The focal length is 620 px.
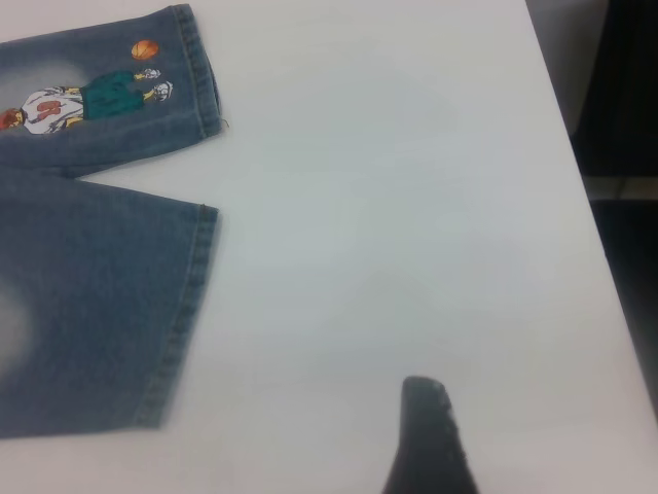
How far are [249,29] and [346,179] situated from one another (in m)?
0.23

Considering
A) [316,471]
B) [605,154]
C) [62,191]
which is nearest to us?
[316,471]

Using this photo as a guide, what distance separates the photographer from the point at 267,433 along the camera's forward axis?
1.369 ft

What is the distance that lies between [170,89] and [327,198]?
0.21 m

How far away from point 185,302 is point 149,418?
9.1 cm

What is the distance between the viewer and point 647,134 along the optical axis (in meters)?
0.91

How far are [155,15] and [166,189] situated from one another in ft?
0.78

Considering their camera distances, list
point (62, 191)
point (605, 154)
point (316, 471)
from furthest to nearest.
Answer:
point (605, 154), point (62, 191), point (316, 471)

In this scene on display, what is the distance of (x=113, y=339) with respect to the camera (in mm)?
469

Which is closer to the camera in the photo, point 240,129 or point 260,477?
point 260,477

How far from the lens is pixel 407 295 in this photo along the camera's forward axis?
0.46m

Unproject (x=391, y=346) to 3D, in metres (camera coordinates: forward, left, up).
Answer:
(0.442, -0.048, -0.066)

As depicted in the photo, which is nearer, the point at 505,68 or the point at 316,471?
the point at 316,471

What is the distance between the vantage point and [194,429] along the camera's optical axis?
0.42 meters

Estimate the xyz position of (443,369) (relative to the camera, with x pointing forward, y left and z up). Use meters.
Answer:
(0.429, -0.082, -0.080)

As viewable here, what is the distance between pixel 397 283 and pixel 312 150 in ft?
0.51

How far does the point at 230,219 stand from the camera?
518 millimetres

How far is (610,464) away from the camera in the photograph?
1.273 ft

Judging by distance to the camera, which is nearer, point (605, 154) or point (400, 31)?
point (400, 31)

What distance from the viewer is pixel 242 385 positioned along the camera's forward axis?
1.435 ft

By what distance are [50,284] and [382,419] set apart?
0.28 m

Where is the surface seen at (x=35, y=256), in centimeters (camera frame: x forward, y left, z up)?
(51.6, 23.6, -0.3)

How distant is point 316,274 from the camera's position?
48.1 centimetres
